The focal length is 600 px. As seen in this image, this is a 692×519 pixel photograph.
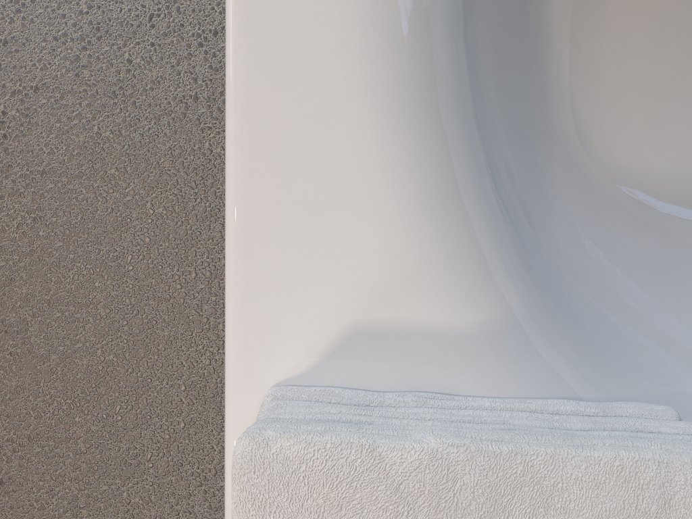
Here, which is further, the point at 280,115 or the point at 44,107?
the point at 44,107

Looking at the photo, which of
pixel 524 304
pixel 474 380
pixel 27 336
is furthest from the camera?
pixel 27 336

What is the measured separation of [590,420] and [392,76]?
288mm

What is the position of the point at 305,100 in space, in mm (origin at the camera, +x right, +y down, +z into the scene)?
(-31, -117, 456)

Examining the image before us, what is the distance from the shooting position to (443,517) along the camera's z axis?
326mm

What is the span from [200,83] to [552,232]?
59cm

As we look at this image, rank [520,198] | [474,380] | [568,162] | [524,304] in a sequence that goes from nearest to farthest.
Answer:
[474,380] < [524,304] < [520,198] < [568,162]

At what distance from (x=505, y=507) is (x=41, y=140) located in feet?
3.00

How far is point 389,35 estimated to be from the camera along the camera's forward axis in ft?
1.52

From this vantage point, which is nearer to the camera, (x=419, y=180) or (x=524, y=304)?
(x=419, y=180)

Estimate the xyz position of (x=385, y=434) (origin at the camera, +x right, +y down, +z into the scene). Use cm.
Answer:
(2, 11, 35)

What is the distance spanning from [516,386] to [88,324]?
29.0 inches

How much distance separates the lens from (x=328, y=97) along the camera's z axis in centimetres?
46

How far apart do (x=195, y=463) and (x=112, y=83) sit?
62cm

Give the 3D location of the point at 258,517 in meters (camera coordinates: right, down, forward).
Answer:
(-0.05, 0.14, 0.33)

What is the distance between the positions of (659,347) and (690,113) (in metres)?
0.46

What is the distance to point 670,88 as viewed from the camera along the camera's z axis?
3.07 feet

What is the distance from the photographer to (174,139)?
96 centimetres

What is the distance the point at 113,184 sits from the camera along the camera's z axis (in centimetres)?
96

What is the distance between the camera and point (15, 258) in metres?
0.96

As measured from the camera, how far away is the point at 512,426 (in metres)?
0.38

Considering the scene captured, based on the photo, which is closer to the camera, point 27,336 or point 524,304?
point 524,304

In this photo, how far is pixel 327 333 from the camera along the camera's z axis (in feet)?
1.49
